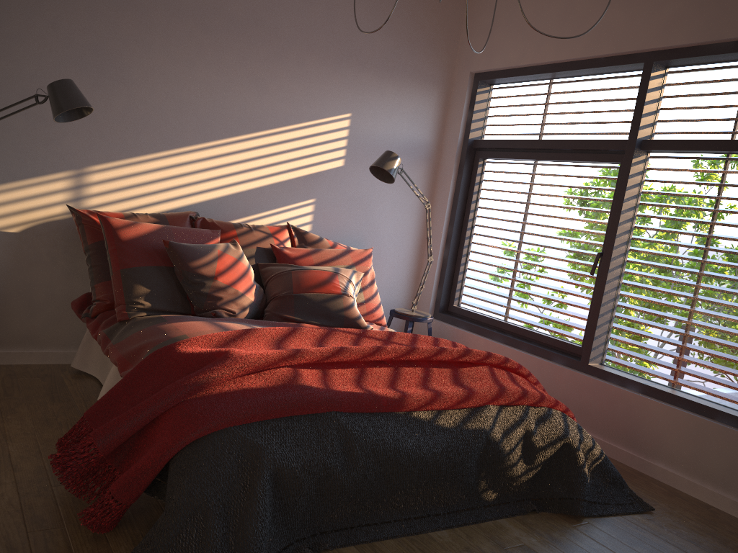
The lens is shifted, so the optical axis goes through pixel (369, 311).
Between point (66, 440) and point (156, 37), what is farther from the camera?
point (156, 37)

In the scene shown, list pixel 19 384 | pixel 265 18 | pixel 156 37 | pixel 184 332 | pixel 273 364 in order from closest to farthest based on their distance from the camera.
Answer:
1. pixel 273 364
2. pixel 184 332
3. pixel 19 384
4. pixel 156 37
5. pixel 265 18

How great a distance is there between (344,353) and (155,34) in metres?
2.47

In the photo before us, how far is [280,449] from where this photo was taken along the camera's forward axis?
7.09 feet

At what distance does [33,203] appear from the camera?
12.0ft

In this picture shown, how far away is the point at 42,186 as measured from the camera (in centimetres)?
365

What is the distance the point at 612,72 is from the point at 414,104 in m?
1.48

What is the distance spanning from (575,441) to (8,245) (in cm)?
323

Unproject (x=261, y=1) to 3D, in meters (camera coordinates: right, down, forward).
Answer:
(-0.69, -1.99, 4.10)

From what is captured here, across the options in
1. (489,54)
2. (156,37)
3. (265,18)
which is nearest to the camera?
(156,37)

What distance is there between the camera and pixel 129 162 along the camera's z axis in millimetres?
3876

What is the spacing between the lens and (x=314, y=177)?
458 cm

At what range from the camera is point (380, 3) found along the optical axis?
456 centimetres

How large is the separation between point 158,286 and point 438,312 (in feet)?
8.08

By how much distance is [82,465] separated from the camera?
6.90 ft

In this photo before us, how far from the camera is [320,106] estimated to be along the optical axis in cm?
448

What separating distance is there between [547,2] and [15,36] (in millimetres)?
3268

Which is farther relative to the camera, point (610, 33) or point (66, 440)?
point (610, 33)

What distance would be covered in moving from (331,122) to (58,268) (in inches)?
81.4

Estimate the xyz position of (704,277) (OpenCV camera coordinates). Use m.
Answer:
(1.85, -0.19, 3.52)

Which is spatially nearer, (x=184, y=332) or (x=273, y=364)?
(x=273, y=364)

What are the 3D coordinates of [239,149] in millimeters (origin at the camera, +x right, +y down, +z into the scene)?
(-858, -1076, 4231)

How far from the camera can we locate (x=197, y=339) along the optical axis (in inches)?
105
